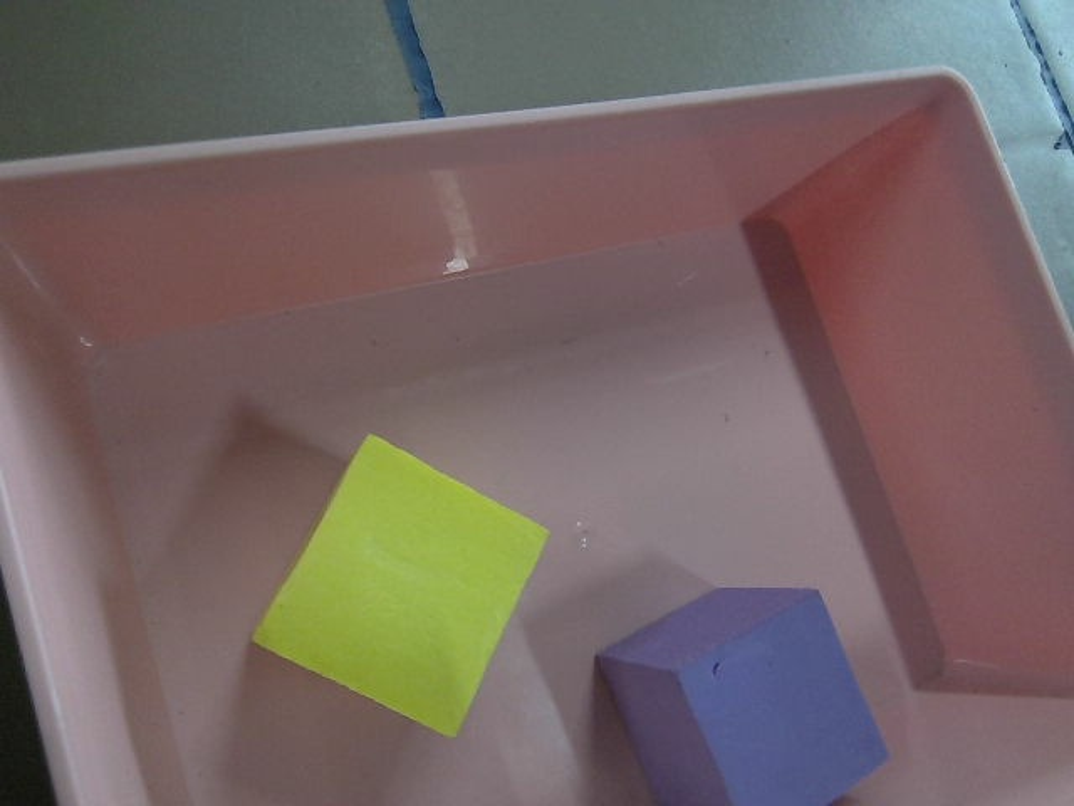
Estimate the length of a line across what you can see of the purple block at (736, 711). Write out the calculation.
Physical size ≈ 8.0 cm
Edges: (638, 754), (848, 664)
Size in the image = sqrt((848 - 638)^2 + (754 - 664)^2) = 228 px
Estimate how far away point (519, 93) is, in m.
0.341
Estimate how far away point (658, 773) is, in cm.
27.5
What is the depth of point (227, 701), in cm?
24.7
